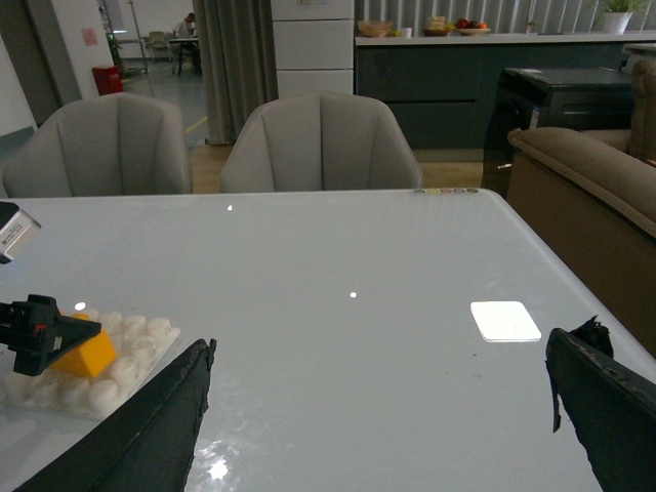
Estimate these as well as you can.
### Along the gripper's pointing direction, would the orange-yellow two-stud plastic block lie beyond a 30 cm advance? Yes or no?
no

### The orange-yellow two-stud plastic block — left of the gripper or not? Yes or no?
yes

### In the gripper frame, how far must I translate up or down so I'm aligned with the orange-yellow two-stud plastic block, in centimetres?
21.1 down

